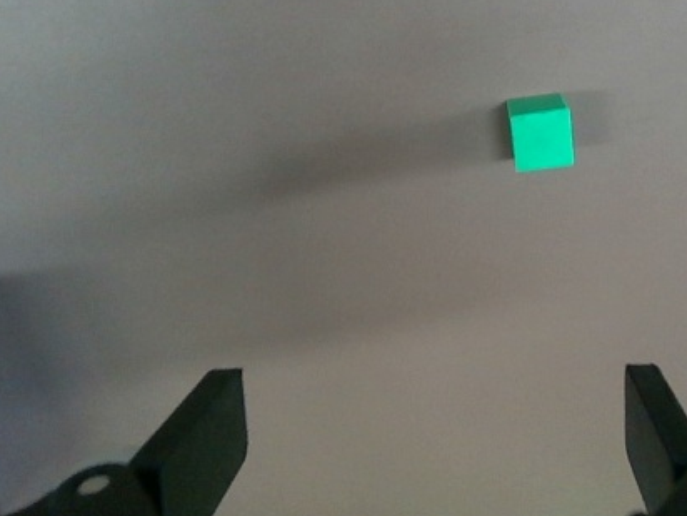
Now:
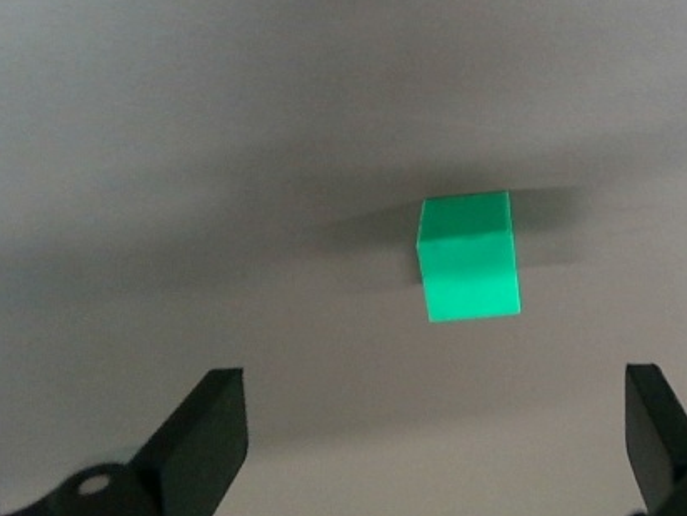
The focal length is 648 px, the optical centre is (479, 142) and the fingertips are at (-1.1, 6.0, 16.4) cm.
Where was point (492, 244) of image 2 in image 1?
[557, 117]
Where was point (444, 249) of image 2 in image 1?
[527, 121]
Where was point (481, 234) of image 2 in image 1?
[549, 110]
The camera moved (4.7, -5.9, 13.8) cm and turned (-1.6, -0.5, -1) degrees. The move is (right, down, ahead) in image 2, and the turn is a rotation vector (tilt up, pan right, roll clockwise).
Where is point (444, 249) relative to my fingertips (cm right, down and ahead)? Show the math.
In image 1: (527, 121)
Lens distortion: small
Without the rotation = (527, 121) rotated by (1.6, 0.5, 1) degrees = (533, 104)
Disparity in y = 104 - 249 = -145 px
Pixels from centre = 104 - 142 = -38 px
Depth = (focal length * move down - pixels from centre * move ahead) / disparity = (648 * (-5.9) - (-38) * 13.8) / (-145) = (-3823.2 - (-524.4)) / (-145) = -3298.8 / (-145) = 22.8 cm
Right of the camera = (x - centre x) * depth / focal length = (444 - 479) * 22.8 / 648 = -1.2 cm
Down from the camera = (y - centre y) * depth / focal length = (249 - 142) * 22.8 / 648 = 3.8 cm
Offset = (right, down, depth) - fingertips = (-1.2, 3.8, 22.8) - (-1.1, 6.0, 16.4) = (-0.1, -2.2, 6.4) cm
Would the fingertips close on that exact spot? no
